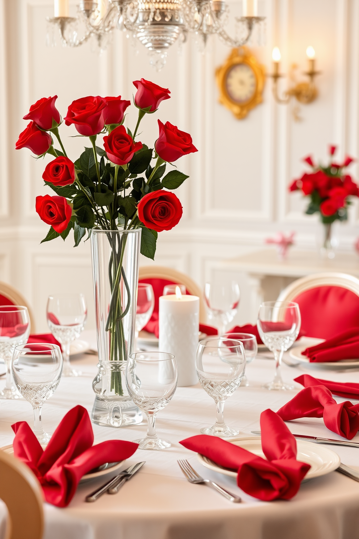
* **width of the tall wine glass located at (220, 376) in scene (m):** 0.08
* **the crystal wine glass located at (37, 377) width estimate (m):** 0.08
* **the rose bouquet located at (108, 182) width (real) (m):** 0.27
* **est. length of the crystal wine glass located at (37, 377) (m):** 0.17
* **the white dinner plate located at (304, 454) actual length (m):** 0.24
